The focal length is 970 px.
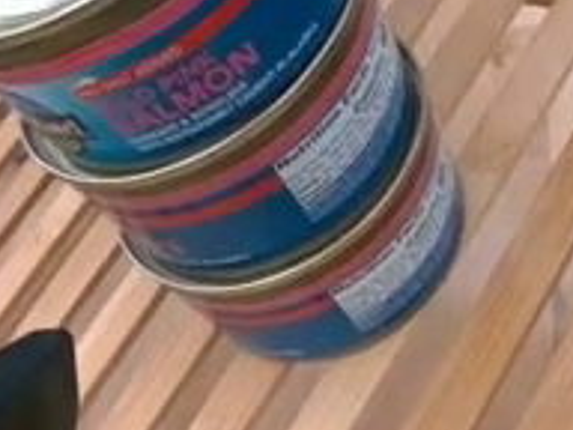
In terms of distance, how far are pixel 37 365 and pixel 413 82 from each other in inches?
5.99

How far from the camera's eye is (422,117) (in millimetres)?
228

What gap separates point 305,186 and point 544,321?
72 millimetres

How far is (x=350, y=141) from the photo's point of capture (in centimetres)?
20.5

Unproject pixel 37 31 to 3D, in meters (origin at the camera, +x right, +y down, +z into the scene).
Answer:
(-0.042, -0.031, 0.162)

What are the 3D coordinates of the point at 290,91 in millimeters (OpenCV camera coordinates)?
(1, -24, 189)

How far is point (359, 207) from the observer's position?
0.215 meters

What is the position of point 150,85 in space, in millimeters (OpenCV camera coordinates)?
(-25, -24, 176)

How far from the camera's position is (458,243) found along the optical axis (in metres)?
0.249

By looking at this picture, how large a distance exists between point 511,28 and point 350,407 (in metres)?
0.132

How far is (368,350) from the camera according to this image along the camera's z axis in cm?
24.5

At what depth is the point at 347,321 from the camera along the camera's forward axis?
236 millimetres

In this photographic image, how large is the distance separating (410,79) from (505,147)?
0.161ft

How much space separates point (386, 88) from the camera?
0.211m

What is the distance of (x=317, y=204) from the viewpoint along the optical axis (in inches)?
8.20

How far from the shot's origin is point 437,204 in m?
0.237

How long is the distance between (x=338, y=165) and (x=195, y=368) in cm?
9.0

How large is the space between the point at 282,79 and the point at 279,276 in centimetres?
5.2
